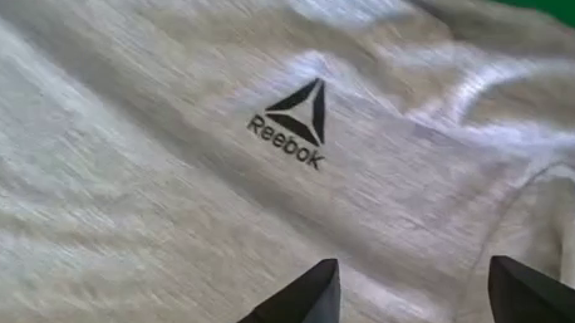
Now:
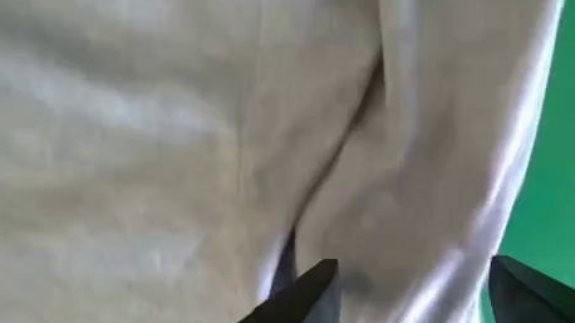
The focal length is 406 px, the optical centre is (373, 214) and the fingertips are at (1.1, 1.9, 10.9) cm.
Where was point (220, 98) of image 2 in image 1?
[448, 305]
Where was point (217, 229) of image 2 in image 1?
out of view
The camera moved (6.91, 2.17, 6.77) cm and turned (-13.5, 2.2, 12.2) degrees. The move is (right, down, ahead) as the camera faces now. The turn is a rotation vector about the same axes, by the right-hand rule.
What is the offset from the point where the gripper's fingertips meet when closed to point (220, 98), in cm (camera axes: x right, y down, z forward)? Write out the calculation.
Same point in image 1: (448, 305)
Lens distortion: small
Without the rotation = (448, 305) rotated by (13.5, -2.2, -12.2) degrees = (438, 193)
Parallax in x = 438 - 220 = 218 px
Pixels from centre = 438 - 373 = 65 px
Depth = (focal length * move right - pixels from centre * move ahead) / parallax = (406 * 6.91 - 65 * 6.77) / 218 = (2805.46 - 440.05) / 218 = 2365.41 / 218 = 10.9 cm
Right of the camera = (x - centre x) * depth / focal length = (220 - 373) * 10.9 / 406 = -4.1 cm
Down from the camera = (y - centre y) * depth / focal length = (98 - 214) * 10.9 / 406 = -3.1 cm
From the fingertips = (right, down, depth) - fingertips = (-4.1, -3.1, 10.9) - (1.1, 1.9, 10.9) = (-5.2, -5.0, 0.0) cm
If I closed now, would that point be between the fingertips? no
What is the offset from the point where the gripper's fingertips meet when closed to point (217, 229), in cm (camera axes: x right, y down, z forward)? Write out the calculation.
Same point in image 1: out of view, so can't triangulate
Estimated depth ≈ 12.1 cm
Right of the camera = (x - centre x) * depth / focal length = (217 - 373) * 12.1 / 406 = -4.6 cm
Down from the camera = (y - centre y) * depth / focal length = (229 - 214) * 12.1 / 406 = 0.4 cm
From the fingertips = (right, down, depth) - fingertips = (-4.6, 0.4, 12.1) - (1.1, 1.9, 10.9) = (-5.7, -1.5, 1.2) cm
If I closed now, would that point be between the fingertips? no
